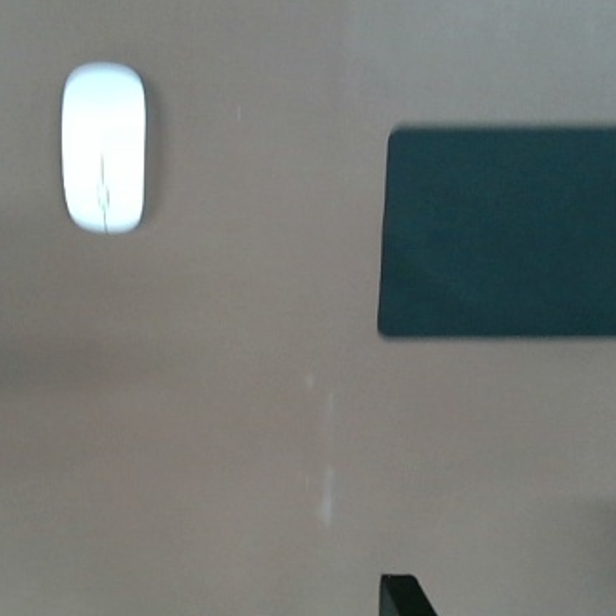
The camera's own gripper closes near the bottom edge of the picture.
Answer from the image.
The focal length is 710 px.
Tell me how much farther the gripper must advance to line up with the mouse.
34.9 cm

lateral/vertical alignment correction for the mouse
left by 7.2 cm / up by 15.7 cm

